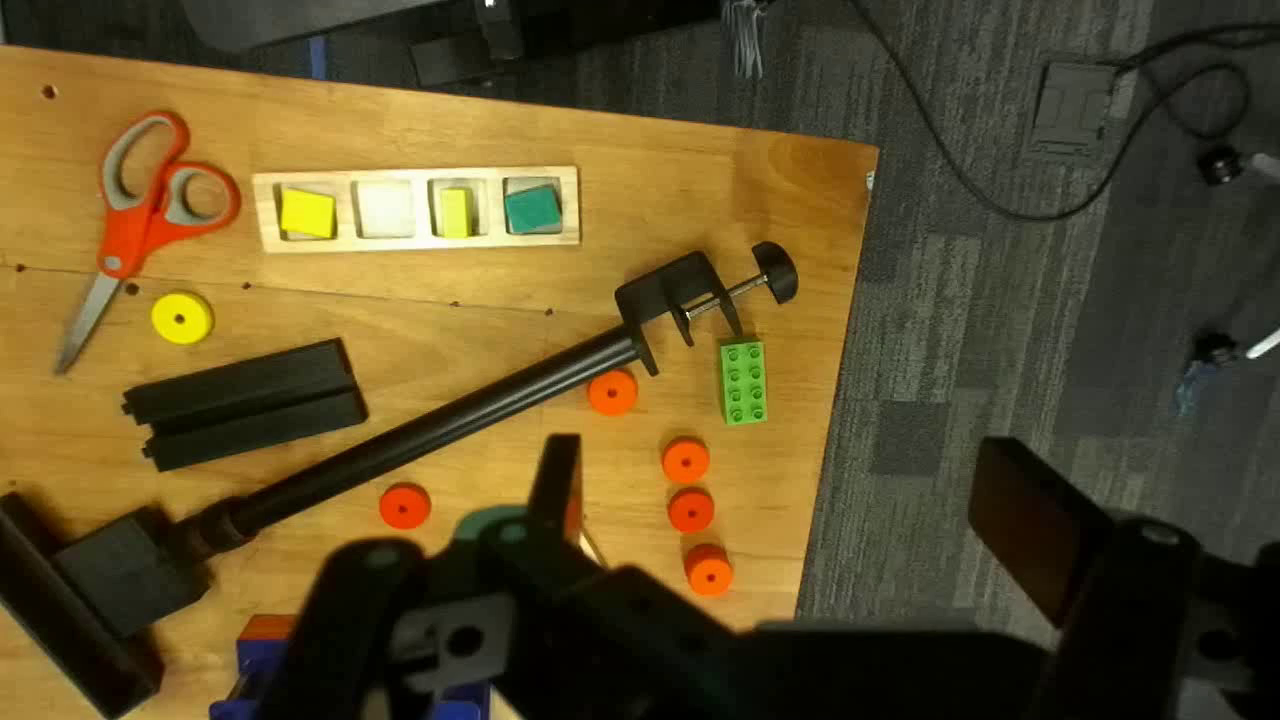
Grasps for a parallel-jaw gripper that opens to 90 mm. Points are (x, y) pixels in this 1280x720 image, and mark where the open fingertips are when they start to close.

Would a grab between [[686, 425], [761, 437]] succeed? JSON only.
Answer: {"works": false, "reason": "misses"}

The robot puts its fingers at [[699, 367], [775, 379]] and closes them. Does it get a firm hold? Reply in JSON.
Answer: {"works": true}

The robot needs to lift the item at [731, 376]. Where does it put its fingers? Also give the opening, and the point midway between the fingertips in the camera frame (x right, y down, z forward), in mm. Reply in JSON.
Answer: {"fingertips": [[704, 382], [773, 374]], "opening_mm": 53, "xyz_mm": [73, 11, 562]}

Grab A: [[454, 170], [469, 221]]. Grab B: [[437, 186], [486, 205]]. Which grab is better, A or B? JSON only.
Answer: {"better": "B", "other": "finger_hits_object"}

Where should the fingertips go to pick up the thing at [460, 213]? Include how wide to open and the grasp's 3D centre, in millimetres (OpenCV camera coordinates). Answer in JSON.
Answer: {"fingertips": [[430, 213], [488, 214]], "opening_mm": 39, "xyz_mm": [-125, -103, 500]}

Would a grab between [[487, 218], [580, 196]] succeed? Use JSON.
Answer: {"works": true}

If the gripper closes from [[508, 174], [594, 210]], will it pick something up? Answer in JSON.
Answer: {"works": false, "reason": "slips"}

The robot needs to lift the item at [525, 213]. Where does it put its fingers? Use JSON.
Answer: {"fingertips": [[525, 174], [542, 241]]}

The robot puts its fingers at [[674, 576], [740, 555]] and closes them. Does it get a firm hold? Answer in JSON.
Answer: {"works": true}

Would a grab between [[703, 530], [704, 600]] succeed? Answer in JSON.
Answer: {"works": true}

